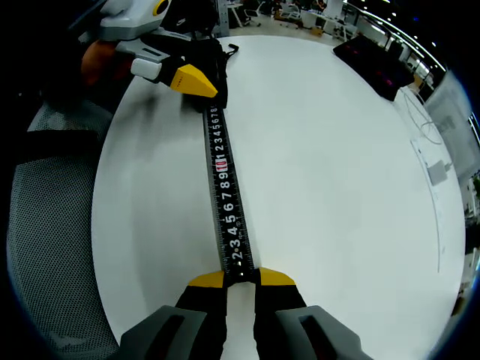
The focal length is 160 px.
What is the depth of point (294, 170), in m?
0.148
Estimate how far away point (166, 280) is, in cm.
12.2
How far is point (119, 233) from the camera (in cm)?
13.6
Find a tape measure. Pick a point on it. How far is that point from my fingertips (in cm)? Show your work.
Where the fingertips would meet: at (246, 263), depth ~ 12.5 cm
Tape measure: at (232, 235), depth ~ 11.4 cm
Forward = object depth - fingertip depth = 11.4 - 12.5 = -1.1 cm
Right of the fingertips ~ -1.0 cm
Down from the fingertips ~ -2.9 cm
Total distance = sqrt(forward**2 + right**2 + down**2) = sqrt((-1.1)**2 + (-1.0)**2 + (-2.9)**2) = 3.3 cm
